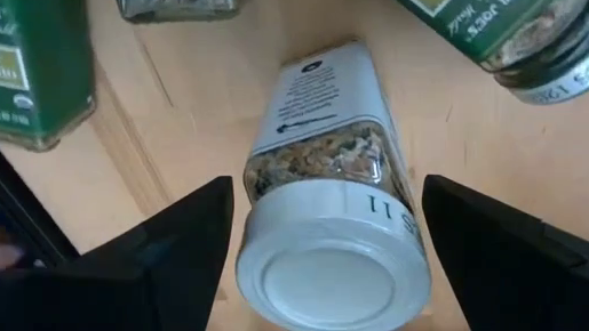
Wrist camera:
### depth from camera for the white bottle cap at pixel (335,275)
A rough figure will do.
In camera coordinates, the white bottle cap at pixel (335,275) has a depth of 8 centimeters.

